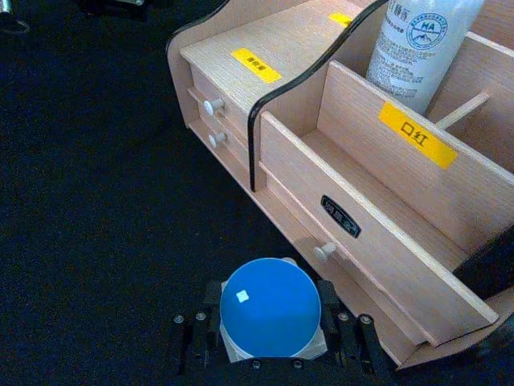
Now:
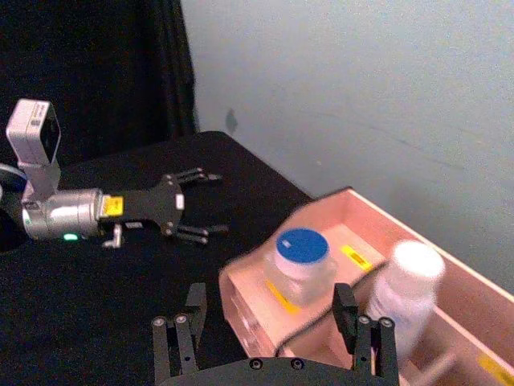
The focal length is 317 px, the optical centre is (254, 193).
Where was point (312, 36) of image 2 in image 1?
out of view
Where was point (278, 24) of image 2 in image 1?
out of view
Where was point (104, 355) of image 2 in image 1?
[36, 174]
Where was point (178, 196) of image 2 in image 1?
out of view
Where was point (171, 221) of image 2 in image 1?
out of view
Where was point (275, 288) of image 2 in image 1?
[245, 58]
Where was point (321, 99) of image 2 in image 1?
out of view
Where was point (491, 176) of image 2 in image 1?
out of view
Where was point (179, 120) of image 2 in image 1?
out of view
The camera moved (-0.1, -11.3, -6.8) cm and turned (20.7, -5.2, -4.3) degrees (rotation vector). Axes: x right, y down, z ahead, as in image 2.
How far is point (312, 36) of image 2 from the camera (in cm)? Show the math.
Match in image 1: out of view, so can't triangulate
Depth ≈ 49.2 cm
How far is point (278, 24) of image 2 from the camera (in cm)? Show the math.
Match in image 1: out of view, so can't triangulate
Depth ≈ 54.9 cm
